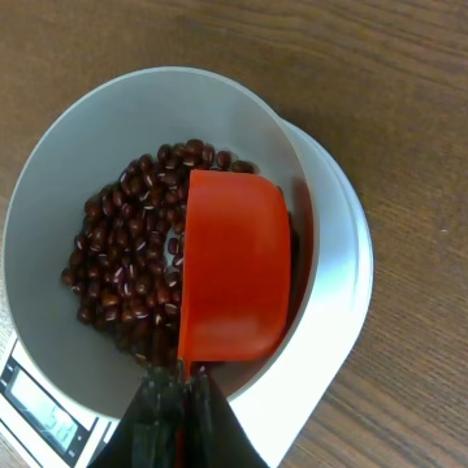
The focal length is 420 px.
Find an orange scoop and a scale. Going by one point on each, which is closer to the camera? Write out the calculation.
Orange scoop: at (237, 233), depth ≈ 11.1 cm
Scale: at (57, 434), depth ≈ 22.3 cm
Compare the depths: 11.1 < 22.3
Closer to the camera: orange scoop
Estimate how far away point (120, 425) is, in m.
0.067
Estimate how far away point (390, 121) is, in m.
0.196
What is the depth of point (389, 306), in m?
0.185
